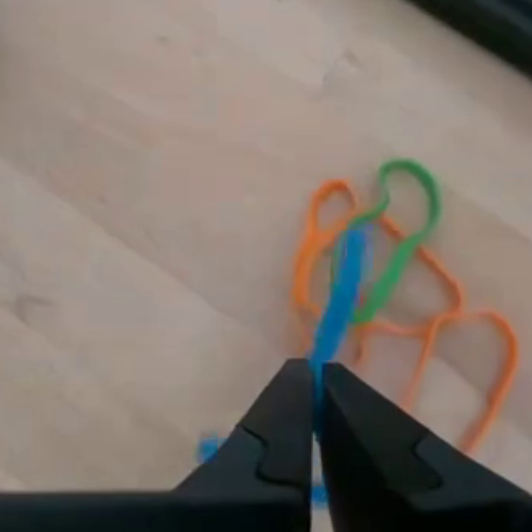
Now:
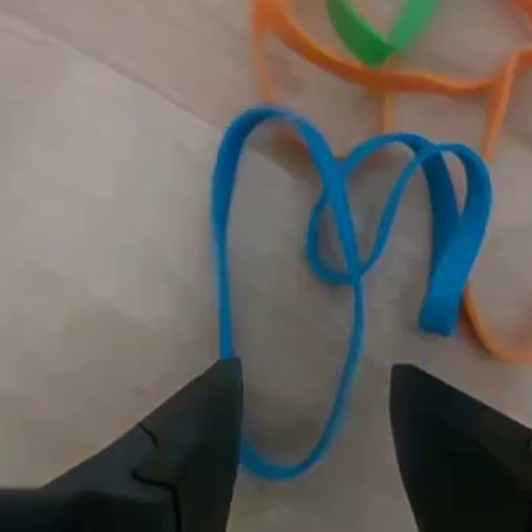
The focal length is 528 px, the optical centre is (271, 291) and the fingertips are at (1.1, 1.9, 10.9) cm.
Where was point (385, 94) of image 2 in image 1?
[363, 333]
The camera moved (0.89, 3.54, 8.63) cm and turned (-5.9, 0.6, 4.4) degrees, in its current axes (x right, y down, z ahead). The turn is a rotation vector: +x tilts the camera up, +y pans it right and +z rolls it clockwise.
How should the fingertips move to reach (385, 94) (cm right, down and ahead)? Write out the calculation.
Match in image 1: (363, 333)
Lens distortion: small
With the camera's turn undone = (363, 333) rotated by (5.9, -0.6, -4.4) degrees = (358, 272)
Parallax in y = 272 − 94 = 178 px
Pixels from centre = 272 − 291 = -19 px
Depth = (focal length × move down − pixels from centre × move ahead) / parallax = (528 × 3.54 − (-19) × 8.63) / 178 = (1869.12 − (-163.97)) / 178 = 2033.09 / 178 = 11.4 cm
Right of the camera = (x − centre x) × depth / focal length = (385 − 271) × 11.4 / 528 = 2.5 cm
Down from the camera = (y − centre y) × depth / focal length = (94 − 291) × 11.4 / 528 = -4.3 cm
Offset = (right, down, depth) − fingertips = (2.5, -4.3, 11.4) − (1.1, 1.9, 10.9) = (1.4, -6.2, 0.5) cm
Between the fingers? no
